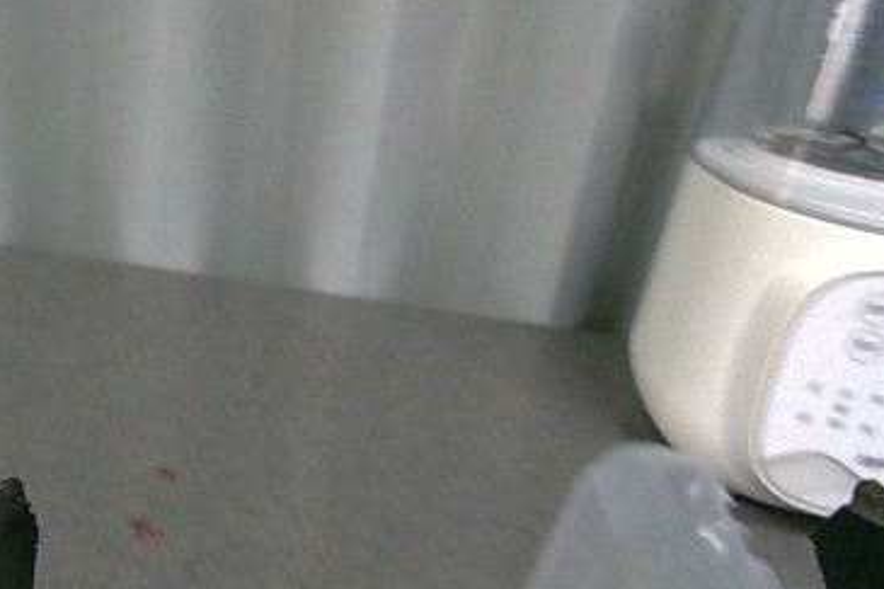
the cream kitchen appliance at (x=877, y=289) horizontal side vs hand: right
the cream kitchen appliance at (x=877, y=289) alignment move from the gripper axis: right 24.1 centimetres, down 14.3 centimetres
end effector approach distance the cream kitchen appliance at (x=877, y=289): 31.3 centimetres
